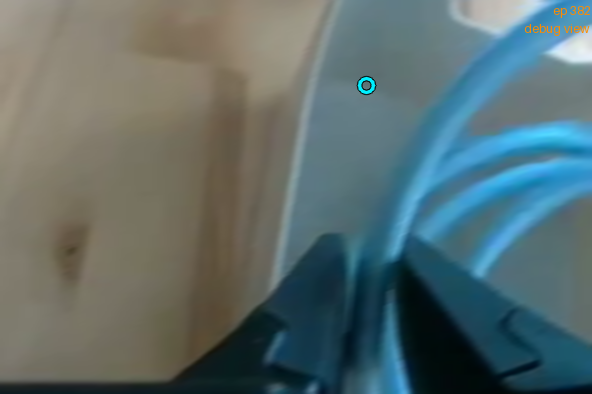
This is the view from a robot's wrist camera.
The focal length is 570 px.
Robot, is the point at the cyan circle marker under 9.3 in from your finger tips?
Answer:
yes
